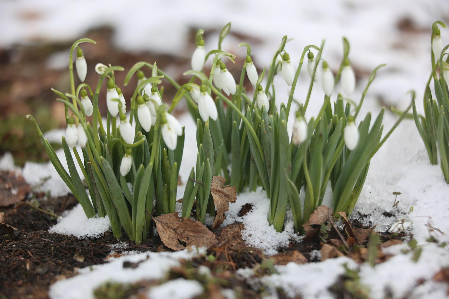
If I'm looking through this camera, how far away is the surface at (444, 124)?
I'd say 38.8 cm.
Which is more close to camera, the drooping white flower seen at (171, 131) or the surface at (251, 190)?
The drooping white flower seen at (171, 131).
Is the surface at (397, 195) farther from the camera than the snowdrop flower seen at (347, 78), or is it the other way around?
The farther one is the surface at (397, 195).
Depth of the surface at (241, 154) from the viewer?
That's 39.8 cm.
Measure the surface at (397, 195) to the drooping white flower seen at (171, 131), straight line.
Around 21.5 cm.
How far are the snowdrop flower seen at (347, 78) and the surface at (251, 190) from each other?
Looks like 14.8 cm.
